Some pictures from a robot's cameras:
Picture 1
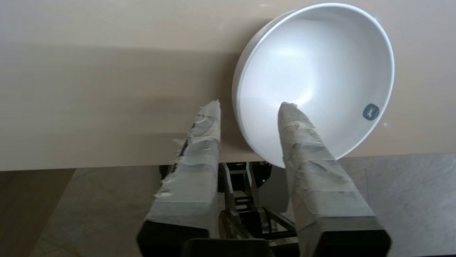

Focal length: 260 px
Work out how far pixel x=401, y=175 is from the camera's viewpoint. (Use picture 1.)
162cm
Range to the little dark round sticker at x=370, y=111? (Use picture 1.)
20cm
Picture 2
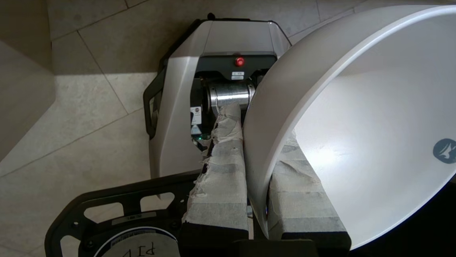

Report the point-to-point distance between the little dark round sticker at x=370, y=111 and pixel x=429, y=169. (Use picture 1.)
189cm
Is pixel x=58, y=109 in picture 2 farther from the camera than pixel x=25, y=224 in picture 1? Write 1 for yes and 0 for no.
1
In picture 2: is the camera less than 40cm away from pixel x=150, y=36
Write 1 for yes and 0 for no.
0
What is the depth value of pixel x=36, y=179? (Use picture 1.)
57cm
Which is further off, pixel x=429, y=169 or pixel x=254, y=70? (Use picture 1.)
pixel x=429, y=169
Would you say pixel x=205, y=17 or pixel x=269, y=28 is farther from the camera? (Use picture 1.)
pixel x=205, y=17
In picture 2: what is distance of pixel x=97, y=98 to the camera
94cm
